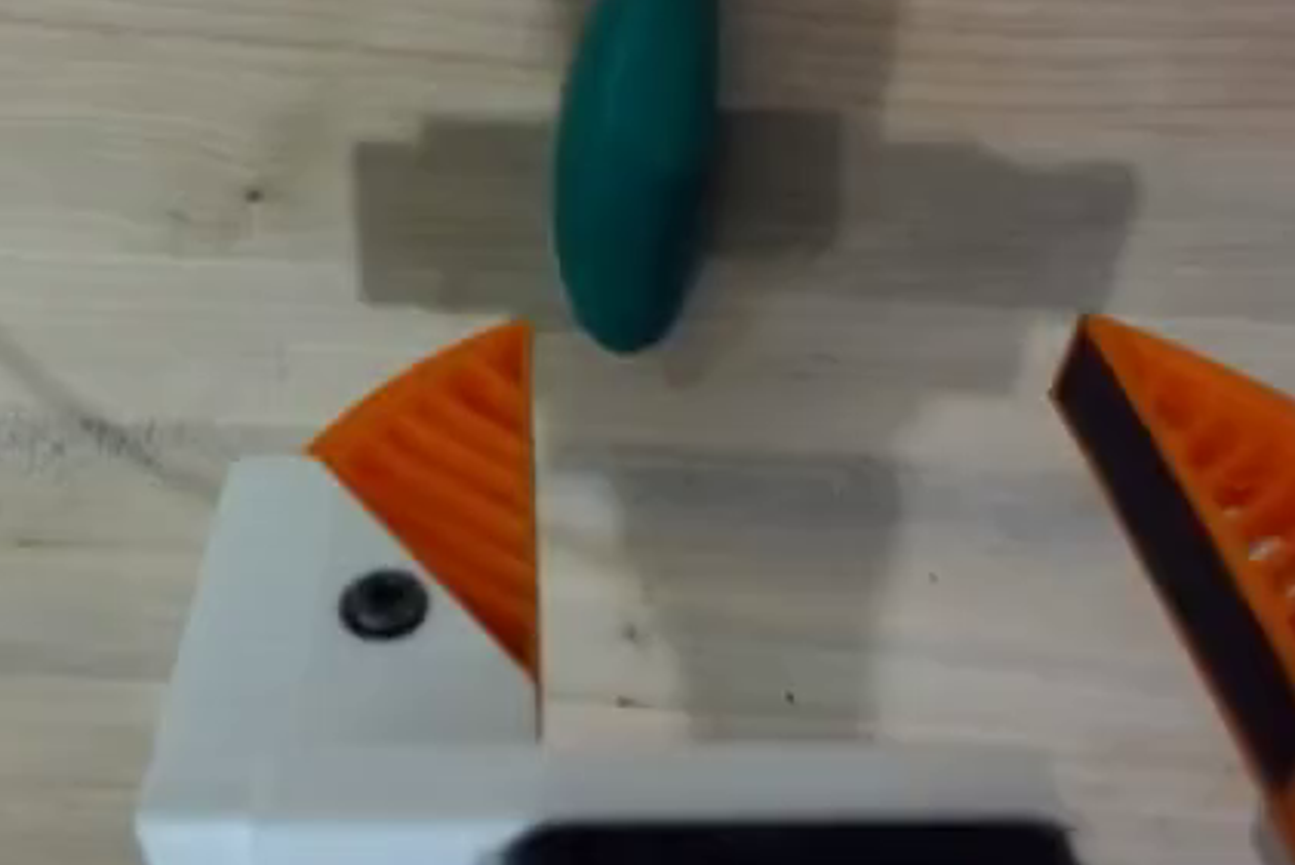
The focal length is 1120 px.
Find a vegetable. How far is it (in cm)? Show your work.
Position in the image: (635, 136)
Opposite edges: (555, 131), (717, 149)
Apparent span = √((717 − 555)² + (149 − 131)²) = 163 px
Physical span ≈ 3.5 cm
Depth = focal length × physical span / apparent span = 1120 × 3.5 / 163 = 24.0 cm
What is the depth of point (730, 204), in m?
0.263
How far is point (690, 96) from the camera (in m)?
0.229
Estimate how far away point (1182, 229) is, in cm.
26.3
